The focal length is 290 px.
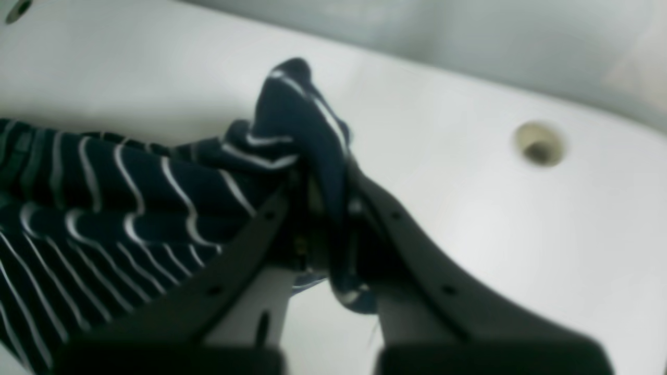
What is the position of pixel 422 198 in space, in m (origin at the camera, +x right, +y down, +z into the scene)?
(0.106, 0.013, 0.341)

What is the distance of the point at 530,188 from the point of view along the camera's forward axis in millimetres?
350

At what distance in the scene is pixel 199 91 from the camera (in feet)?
1.263

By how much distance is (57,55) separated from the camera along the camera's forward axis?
0.401m

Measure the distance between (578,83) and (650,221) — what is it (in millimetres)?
194

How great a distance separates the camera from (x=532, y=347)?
0.123 feet

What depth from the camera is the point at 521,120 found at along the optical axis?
38.5 centimetres

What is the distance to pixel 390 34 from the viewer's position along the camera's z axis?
1.322 ft

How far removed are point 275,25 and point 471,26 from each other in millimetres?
278

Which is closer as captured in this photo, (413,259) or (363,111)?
(413,259)

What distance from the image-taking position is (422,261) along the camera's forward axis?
66mm

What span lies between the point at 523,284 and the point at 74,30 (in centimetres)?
69.6

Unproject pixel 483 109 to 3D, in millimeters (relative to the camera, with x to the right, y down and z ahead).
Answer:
(205, -107, 390)

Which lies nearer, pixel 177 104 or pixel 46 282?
pixel 46 282

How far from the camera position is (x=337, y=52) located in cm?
42.0

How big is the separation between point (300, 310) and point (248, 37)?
0.384 m

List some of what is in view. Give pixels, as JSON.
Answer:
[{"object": "T-shirt", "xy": [312, 157]}]
